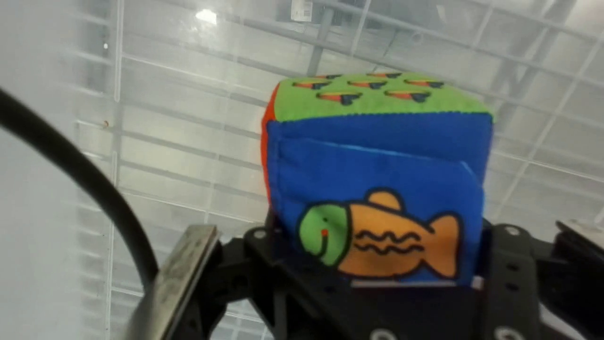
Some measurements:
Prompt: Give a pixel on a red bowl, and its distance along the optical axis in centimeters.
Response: Can't see any red bowl

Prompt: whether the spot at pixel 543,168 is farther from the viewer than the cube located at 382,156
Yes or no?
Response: Yes

